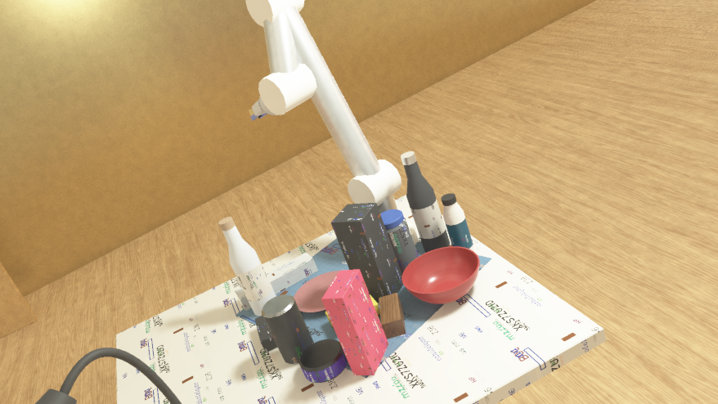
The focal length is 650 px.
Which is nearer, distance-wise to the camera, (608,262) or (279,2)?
(279,2)

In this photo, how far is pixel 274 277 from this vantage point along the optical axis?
4.903 ft

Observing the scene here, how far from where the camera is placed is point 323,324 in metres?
1.329

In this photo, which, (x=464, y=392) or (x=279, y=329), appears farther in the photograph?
(x=279, y=329)

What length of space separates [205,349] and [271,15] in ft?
2.331

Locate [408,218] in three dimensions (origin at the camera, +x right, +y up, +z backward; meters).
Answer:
(0.123, -0.042, -1.614)

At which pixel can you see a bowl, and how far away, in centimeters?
(442, 274), 132.6 centimeters

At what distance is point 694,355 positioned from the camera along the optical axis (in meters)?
2.045

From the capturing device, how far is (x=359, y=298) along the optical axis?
3.675ft

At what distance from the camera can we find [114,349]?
0.946 m

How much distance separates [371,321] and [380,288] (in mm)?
161

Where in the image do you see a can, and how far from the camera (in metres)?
[287, 327], 1.200 metres

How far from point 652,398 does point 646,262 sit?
705 mm

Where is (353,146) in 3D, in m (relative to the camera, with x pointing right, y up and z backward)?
(-0.011, 0.118, -1.395)

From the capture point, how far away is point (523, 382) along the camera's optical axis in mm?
1034

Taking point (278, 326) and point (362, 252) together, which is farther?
point (362, 252)

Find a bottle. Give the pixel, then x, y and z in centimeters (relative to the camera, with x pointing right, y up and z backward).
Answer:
(247, 267), at (-23.7, -14.0, -138.3)

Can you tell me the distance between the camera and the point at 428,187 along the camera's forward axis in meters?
1.374

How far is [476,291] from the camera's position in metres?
1.258

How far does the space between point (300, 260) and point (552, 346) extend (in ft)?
2.156
